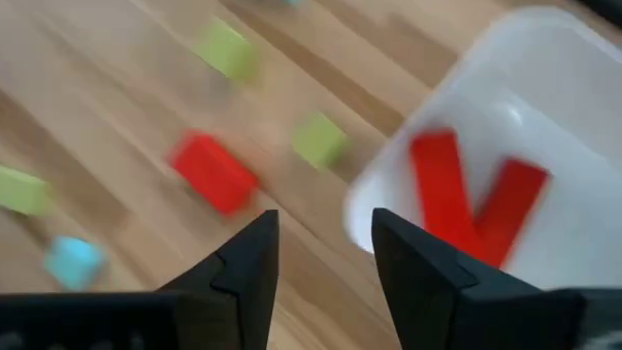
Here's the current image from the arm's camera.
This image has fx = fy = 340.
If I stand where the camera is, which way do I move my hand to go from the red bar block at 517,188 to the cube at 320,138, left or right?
Left.
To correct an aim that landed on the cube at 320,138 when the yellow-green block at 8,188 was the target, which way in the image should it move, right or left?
Left.
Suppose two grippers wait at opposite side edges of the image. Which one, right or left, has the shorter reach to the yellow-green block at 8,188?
Left.
